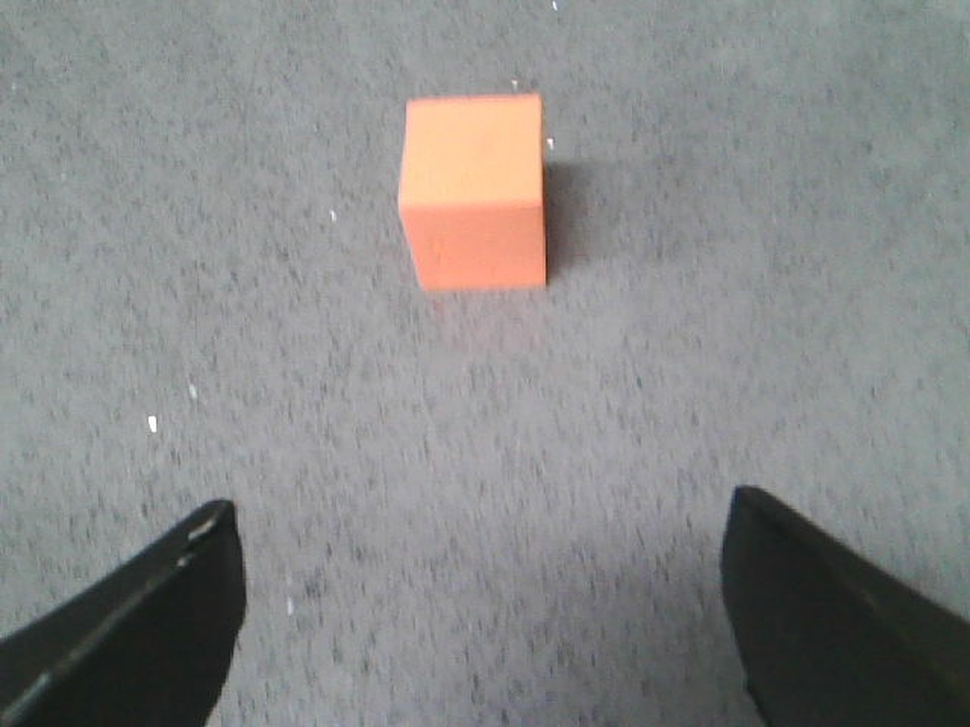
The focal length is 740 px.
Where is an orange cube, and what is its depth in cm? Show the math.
Pixel: (470, 197)
Edge pixels: (469, 97), (473, 288)
Apparent size = sqrt((473 - 469)**2 + (288 - 97)**2) = 191 px
Real size ~ 8.5 cm
Depth = focal length * real size / apparent size = 740 * 8.5 / 191 = 32.9 cm
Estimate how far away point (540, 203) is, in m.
0.301
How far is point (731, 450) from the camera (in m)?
0.303
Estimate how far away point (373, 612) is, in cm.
28.6
